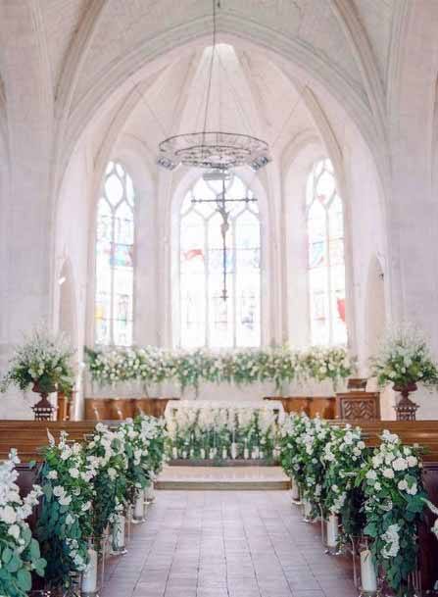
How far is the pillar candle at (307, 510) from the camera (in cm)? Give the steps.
Edges: (305, 499), (306, 520)
Real size ≈ 25.6 cm
Size in pixels = √((306 − 305)² + (520 − 499)²) = 21 px
Focal length ≈ 730 px
Distance = focal length × real size / size in pixels = 730 × 25.6 / 21 = 889.9 cm
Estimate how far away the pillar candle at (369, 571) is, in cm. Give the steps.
Edges: (366, 549), (369, 593)
Real size ≈ 33.5 cm
Size in pixels = √((369 − 366)² + (593 − 549)²) = 44 px
Distance = focal length × real size / size in pixels = 730 × 33.5 / 44 = 555.8 cm
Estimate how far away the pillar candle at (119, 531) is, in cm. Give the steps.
Edges: (118, 514), (118, 552)
Real size ≈ 35.8 cm
Size in pixels = 552 − 514 = 38 px
Distance = focal length × real size / size in pixels = 730 × 35.8 / 38 = 687.7 cm
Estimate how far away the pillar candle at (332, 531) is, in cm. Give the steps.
Edges: (332, 514), (332, 548)
Real size ≈ 33.1 cm
Size in pixels = 548 − 514 = 34 px
Distance = focal length × real size / size in pixels = 730 × 33.1 / 34 = 710.7 cm
